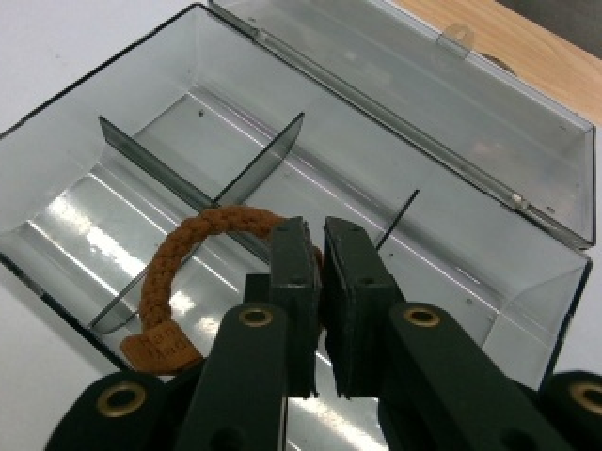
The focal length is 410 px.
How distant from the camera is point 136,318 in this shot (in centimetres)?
14.8

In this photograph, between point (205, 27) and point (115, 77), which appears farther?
point (205, 27)

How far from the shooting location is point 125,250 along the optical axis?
16.0cm

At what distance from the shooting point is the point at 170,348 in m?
0.084

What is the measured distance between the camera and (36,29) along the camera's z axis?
203mm

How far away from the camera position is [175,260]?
9.7cm

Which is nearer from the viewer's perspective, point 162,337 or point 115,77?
point 162,337

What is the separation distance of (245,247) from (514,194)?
0.338 ft

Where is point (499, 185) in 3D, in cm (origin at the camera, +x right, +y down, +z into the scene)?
(7.2, -1.5, 15.3)

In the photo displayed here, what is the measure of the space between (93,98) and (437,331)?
0.145m

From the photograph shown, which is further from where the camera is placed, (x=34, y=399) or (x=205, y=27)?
(x=205, y=27)

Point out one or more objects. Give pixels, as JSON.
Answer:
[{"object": "braided brown bracelet", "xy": [187, 247]}]

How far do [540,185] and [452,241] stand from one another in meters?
0.068

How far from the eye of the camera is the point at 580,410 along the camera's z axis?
5.4 centimetres

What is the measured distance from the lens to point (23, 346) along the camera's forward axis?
0.139 metres

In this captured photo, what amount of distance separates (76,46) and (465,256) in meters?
0.216

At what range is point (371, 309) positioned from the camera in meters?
0.075

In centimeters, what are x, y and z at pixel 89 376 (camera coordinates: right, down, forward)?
(-7.5, 5.3, 13.9)
